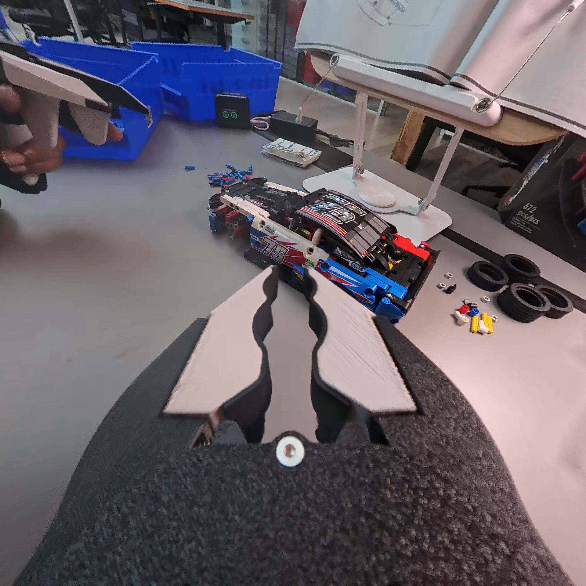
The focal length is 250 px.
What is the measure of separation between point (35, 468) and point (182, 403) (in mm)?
175

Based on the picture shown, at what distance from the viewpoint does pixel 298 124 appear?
56.6 centimetres

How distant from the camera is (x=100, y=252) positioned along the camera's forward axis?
274mm

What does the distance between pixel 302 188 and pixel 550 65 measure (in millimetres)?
297

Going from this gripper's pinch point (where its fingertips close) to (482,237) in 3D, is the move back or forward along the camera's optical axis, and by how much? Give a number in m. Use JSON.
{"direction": "forward", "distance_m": 0.238}

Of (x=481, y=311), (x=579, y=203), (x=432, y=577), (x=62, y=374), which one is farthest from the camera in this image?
(x=579, y=203)

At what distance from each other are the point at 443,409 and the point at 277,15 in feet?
19.828

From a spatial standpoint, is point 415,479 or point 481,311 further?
point 481,311

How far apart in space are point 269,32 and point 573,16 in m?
5.872

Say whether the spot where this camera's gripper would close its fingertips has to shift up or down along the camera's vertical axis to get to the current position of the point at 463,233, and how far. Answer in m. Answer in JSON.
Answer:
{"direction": "up", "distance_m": 0.080}

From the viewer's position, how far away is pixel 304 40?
347mm

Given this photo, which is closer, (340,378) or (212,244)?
(340,378)

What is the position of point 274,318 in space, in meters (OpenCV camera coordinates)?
(-0.019, 0.026, 0.245)

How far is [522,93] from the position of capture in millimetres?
216

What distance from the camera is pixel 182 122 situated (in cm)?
55.8

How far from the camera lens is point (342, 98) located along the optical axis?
4.085 metres

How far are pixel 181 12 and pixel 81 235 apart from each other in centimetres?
383.5

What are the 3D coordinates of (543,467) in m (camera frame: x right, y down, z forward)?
(0.189, 0.132, 0.186)

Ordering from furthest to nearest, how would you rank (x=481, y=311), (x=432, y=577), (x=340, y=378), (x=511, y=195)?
(x=511, y=195), (x=481, y=311), (x=340, y=378), (x=432, y=577)

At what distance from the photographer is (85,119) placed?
0.244 metres

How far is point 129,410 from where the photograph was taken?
0.063m

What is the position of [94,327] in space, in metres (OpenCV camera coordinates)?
(-0.175, 0.030, 0.216)

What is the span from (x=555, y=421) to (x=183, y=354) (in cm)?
30.5

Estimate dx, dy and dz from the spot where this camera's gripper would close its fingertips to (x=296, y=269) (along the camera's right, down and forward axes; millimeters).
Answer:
(4, -11, 110)

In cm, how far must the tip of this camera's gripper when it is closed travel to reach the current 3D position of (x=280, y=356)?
9.8

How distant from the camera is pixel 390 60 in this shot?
273mm
